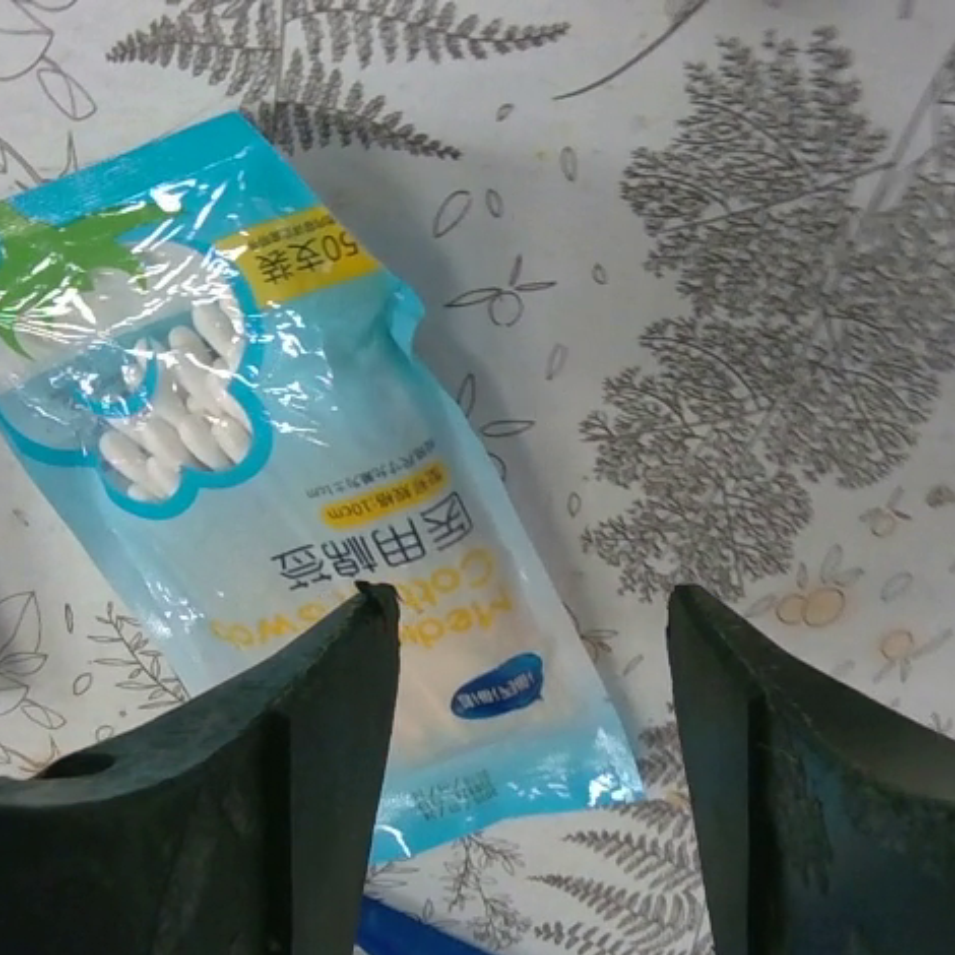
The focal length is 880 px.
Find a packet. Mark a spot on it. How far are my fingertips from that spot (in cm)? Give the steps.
Where the fingertips would meet: pixel (532, 606), depth ≈ 14.9 cm
Packet: pixel (165, 320), depth ≈ 15.7 cm
Forward = object depth − fingertip depth = 15.7 − 14.9 = 0.8 cm
Right of the fingertips ≈ -6.6 cm
Down from the fingertips ≈ -5.0 cm
Straight-line distance = √(forward² + right² + down²) = √(0.8² + (-6.6)² + (-5.0)²) = 8.3 cm
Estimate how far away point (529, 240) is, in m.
0.168
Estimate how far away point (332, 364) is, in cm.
15.7
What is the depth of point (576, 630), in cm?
20.2
